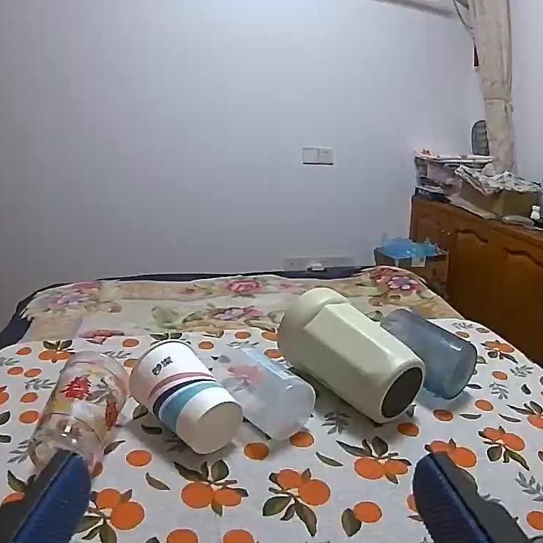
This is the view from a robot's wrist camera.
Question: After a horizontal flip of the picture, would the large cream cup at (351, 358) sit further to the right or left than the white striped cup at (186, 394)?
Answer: left

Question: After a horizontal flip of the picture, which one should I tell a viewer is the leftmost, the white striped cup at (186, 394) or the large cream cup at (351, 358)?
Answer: the large cream cup

